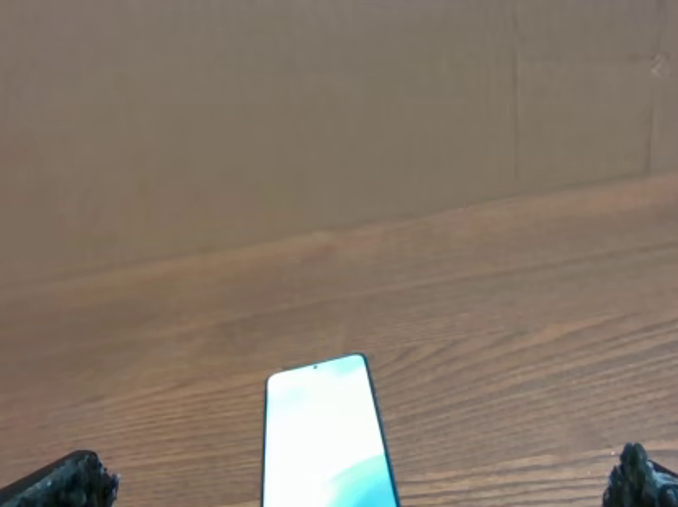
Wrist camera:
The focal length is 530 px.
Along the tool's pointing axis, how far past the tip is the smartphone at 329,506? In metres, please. Approximately 0.134 m.
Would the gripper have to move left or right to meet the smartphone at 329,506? Left.
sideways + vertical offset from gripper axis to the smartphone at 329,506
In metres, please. Left by 0.019 m, down by 0.156 m.
